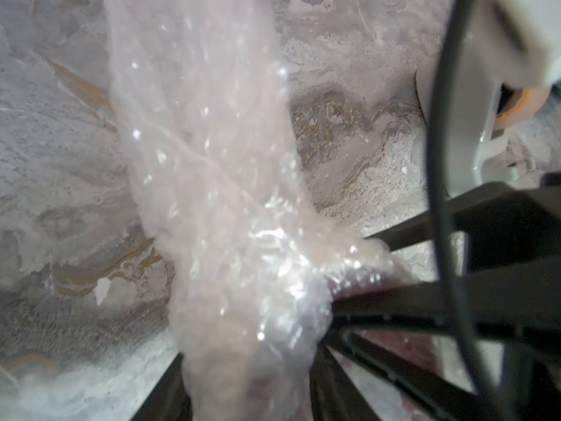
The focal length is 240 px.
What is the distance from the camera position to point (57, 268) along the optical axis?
10.3cm

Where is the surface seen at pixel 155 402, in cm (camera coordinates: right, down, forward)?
(-3.4, 4.9, 6.0)

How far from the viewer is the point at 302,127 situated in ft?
0.568

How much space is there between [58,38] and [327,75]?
0.168 m

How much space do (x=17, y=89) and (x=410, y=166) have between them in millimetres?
268

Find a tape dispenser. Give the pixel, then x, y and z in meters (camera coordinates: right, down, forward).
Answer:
(490, 109), at (0.157, -0.071, 0.199)

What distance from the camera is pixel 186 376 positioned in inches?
2.79

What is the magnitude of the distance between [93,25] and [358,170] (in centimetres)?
18.9

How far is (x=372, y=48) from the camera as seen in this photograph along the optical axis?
8.29 inches

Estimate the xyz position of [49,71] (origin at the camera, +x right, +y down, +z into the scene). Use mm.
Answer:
(-116, -66, 106)

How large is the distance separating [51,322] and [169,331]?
0.182 ft

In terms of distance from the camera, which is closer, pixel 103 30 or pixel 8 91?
pixel 8 91

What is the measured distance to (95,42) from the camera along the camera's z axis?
11.6cm

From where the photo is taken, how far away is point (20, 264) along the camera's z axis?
0.316 feet

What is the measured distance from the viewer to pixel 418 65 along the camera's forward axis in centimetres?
23.6

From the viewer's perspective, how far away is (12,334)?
9.3 centimetres

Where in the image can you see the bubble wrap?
(213, 165)

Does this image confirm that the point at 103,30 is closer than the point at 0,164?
No
